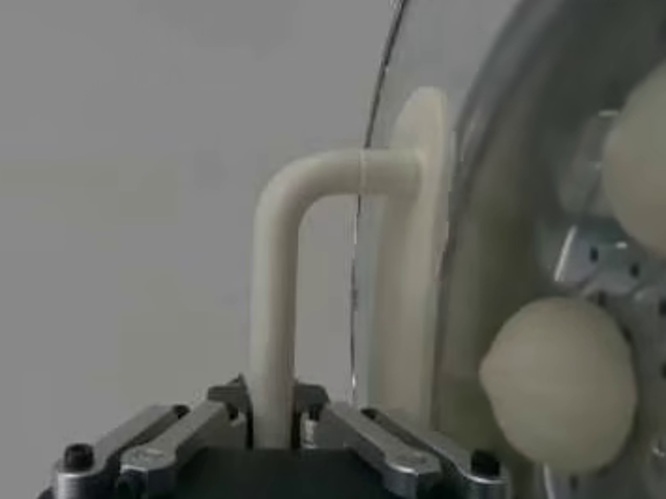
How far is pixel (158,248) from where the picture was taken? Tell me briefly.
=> Estimated at 51.3 cm.
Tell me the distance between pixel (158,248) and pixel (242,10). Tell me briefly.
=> ~20.6 cm
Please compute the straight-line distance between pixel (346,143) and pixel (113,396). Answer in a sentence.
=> I get 29.9 cm.
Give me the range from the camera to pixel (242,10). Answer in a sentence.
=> It's 47.6 cm away.
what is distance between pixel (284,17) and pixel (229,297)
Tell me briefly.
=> Looks like 23.3 cm.
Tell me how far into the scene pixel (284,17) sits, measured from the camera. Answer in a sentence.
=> I'd estimate 47.9 cm.
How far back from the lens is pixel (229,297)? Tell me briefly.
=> Estimated at 52.8 cm.
